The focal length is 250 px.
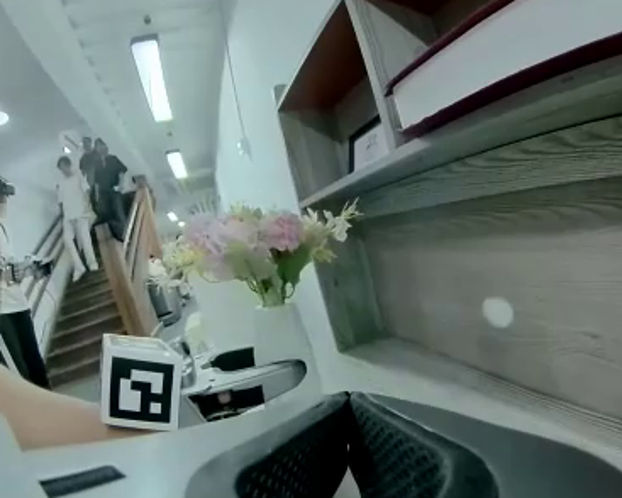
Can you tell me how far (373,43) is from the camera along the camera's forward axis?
22.8cm

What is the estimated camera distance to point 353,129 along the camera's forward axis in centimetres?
49.5

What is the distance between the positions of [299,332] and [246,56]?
1.404 m

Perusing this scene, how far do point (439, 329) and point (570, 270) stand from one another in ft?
0.822

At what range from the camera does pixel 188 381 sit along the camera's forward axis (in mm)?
203

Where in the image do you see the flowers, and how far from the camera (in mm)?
[255,244], 226 mm

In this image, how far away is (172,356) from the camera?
0.188 metres

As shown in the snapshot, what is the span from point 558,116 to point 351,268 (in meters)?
0.455

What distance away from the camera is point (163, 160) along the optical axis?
3429 millimetres

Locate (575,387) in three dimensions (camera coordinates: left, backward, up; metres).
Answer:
(-0.315, -0.183, -0.164)

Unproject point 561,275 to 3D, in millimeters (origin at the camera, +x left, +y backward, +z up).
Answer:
(-268, -197, -23)

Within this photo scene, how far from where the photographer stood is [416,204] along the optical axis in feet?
1.254

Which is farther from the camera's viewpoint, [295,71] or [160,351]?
[295,71]

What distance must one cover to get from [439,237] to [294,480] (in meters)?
0.370

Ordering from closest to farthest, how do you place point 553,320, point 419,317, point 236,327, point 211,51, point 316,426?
point 316,426 → point 553,320 → point 419,317 → point 236,327 → point 211,51

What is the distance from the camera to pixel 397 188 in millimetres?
410

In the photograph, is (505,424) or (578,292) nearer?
(578,292)

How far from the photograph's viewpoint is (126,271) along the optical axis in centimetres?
203.1
